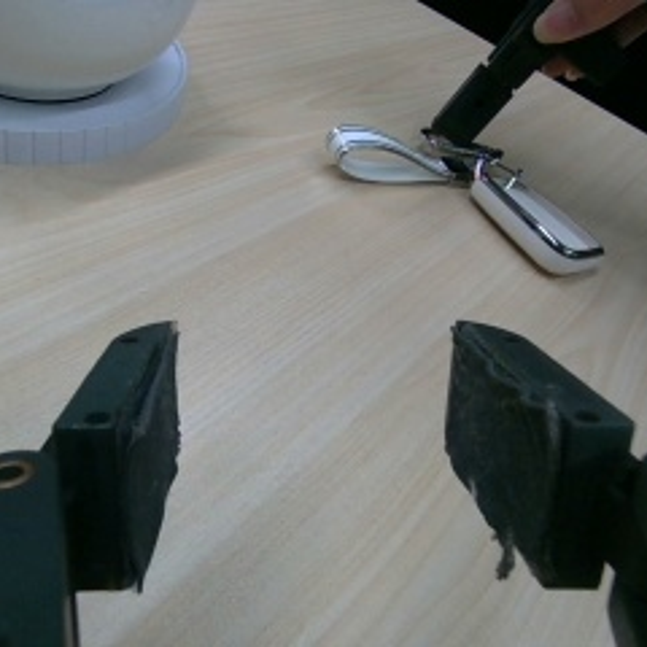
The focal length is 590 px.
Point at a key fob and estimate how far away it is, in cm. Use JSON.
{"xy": [562, 249], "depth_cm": 27.5}
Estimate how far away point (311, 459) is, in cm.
17.8
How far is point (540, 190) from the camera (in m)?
0.342
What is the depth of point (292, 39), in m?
0.394
